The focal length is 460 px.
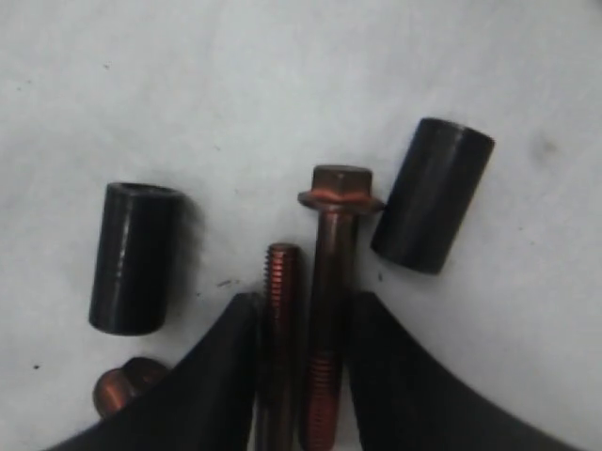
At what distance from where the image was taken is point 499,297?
118mm

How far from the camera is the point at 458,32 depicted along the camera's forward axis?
109 millimetres

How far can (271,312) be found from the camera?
4.13 inches

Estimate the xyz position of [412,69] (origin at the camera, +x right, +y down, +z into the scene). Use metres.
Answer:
(0.026, -0.033, 0.111)

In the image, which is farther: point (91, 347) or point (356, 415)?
point (91, 347)

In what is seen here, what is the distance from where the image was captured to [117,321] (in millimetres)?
106

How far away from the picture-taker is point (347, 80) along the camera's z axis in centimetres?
11.1

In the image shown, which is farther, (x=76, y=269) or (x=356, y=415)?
(x=76, y=269)

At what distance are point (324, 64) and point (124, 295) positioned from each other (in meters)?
0.071

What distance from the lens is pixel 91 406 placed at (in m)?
0.125

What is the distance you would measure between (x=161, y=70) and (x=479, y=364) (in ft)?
0.358

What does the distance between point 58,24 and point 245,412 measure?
3.88 inches

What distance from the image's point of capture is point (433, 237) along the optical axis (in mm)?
105

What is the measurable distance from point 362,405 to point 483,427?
0.032m

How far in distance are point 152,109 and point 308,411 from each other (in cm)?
8.0

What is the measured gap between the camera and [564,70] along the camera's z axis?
4.32 inches

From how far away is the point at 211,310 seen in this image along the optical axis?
4.75 inches

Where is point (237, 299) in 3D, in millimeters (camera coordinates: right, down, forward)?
(-16, 23, 113)

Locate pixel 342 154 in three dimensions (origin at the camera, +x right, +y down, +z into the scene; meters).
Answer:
(0.010, -0.013, 0.114)

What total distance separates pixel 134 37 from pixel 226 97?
0.084 ft

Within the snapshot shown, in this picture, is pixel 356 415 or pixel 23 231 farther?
pixel 23 231
